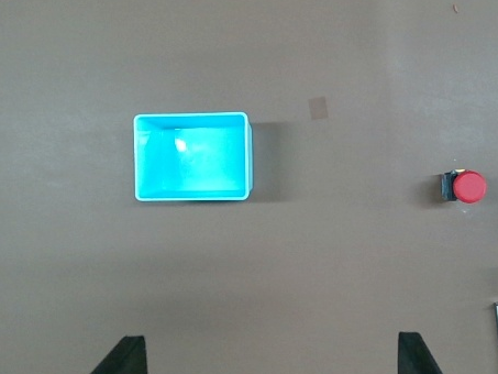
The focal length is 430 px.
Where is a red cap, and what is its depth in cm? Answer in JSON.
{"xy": [469, 184], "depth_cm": 50.5}
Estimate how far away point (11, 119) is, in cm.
61.0
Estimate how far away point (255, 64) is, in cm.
59.2
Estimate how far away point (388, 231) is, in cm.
58.8
